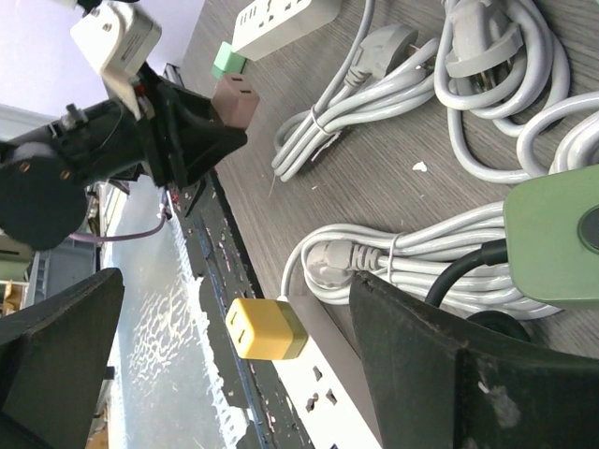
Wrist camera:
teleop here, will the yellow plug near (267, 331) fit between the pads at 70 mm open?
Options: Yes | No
Yes
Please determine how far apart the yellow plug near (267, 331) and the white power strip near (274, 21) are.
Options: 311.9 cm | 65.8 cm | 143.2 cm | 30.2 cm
30.2 cm
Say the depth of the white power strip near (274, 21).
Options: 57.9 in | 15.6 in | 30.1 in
15.6 in
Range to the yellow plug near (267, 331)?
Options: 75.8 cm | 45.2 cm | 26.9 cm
26.9 cm
